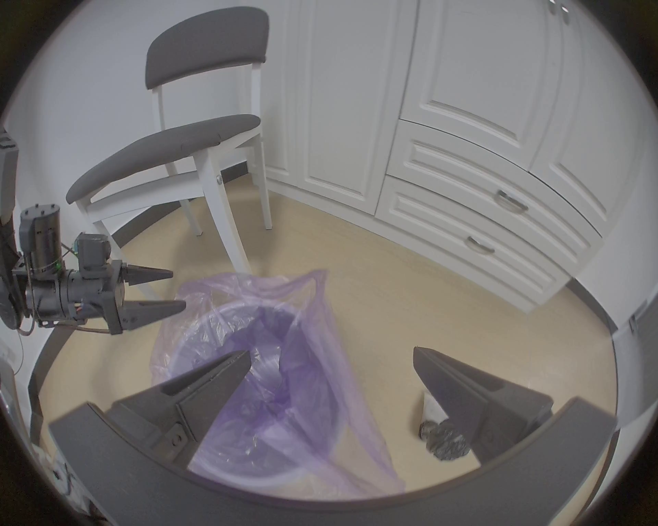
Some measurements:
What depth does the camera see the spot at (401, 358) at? Somewhere near 40.7 centimetres.
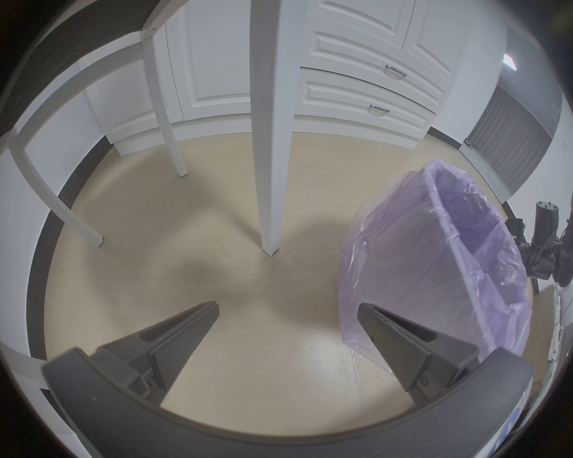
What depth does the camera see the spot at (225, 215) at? Somewhere near 34.8 centimetres.
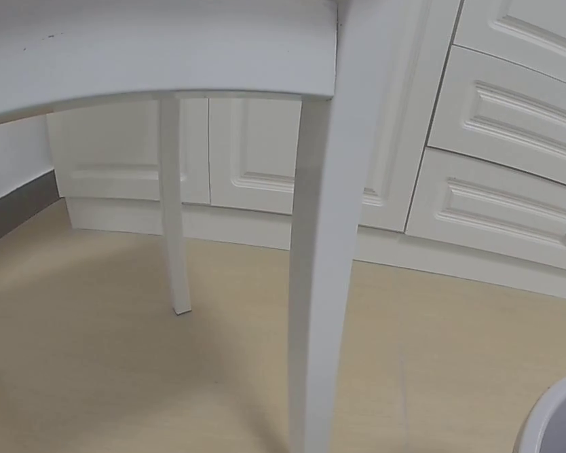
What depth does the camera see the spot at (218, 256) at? Somewhere near 75.5 centimetres.
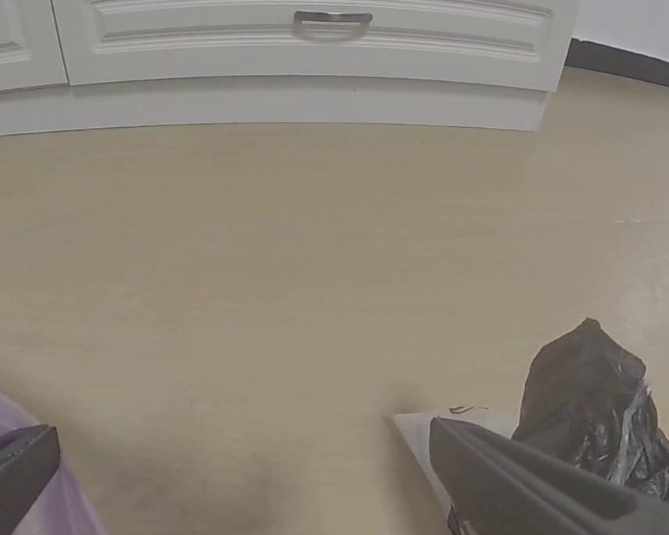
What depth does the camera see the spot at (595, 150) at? Somewhere near 68.9 centimetres.
